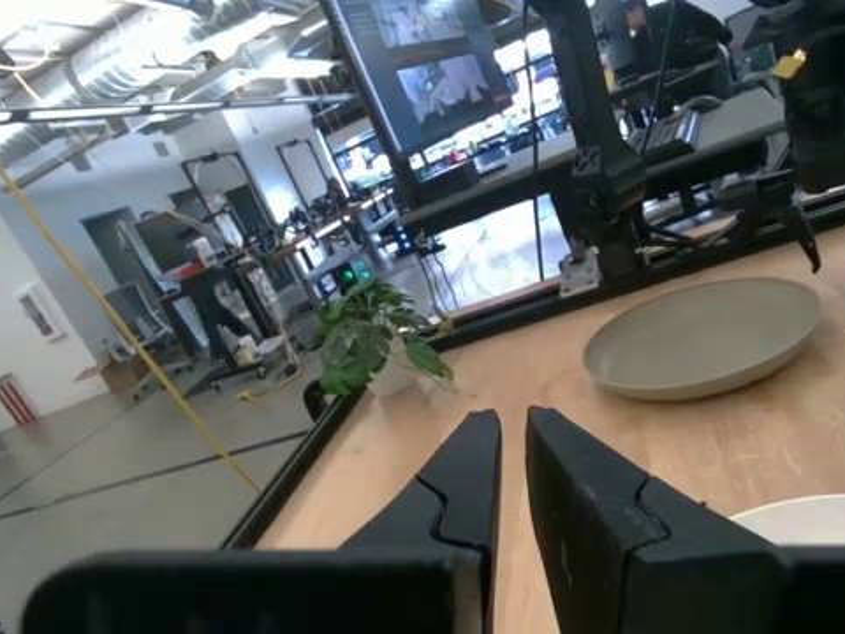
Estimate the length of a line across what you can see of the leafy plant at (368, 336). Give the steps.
Physical size ≈ 12.4 cm
Edge pixels: (324, 343), (428, 327)
Size in the image = sqrt((428 - 324)^2 + (343 - 327)^2) = 105 px
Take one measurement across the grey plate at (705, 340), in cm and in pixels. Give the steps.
Physical size ≈ 18.7 cm
Edge pixels: (588, 369), (818, 311)
Size in the image = sqrt((818 - 588)^2 + (369 - 311)^2) = 237 px
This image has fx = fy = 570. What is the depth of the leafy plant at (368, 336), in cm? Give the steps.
Depth = focal length * physical size / size in the image = 570 * 12.4 / 105 = 67.3 cm
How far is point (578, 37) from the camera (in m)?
0.61
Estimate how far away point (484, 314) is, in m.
0.78
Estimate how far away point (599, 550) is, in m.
0.07
